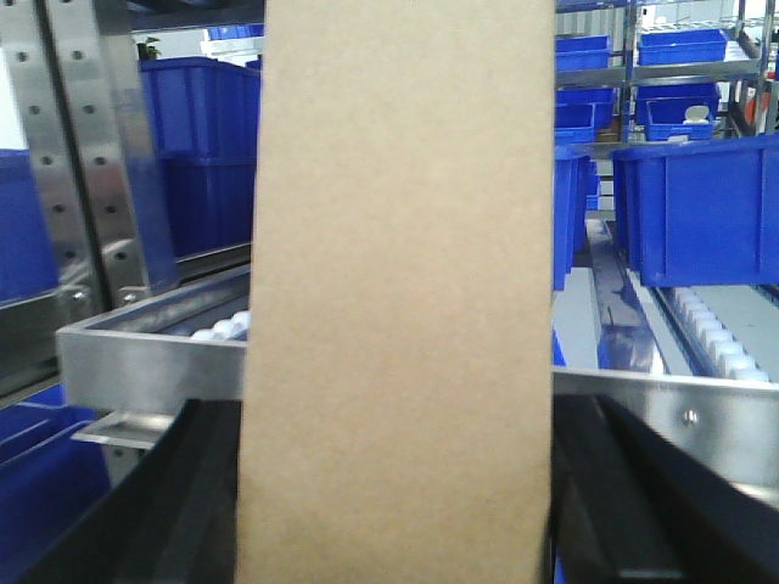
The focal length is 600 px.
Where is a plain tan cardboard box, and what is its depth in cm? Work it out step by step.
Location: (402, 243)
Endpoints: (252, 290), (550, 293)
Size in pixels = √((550 - 252)² + (293 - 290)²) = 298 px
Physical size ≈ 4.7 cm
Depth = focal length · physical size / size in pixels = 600 · 4.7 / 298 = 9.5 cm
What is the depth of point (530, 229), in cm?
9.4
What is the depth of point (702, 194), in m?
0.727
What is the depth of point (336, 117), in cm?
9.5
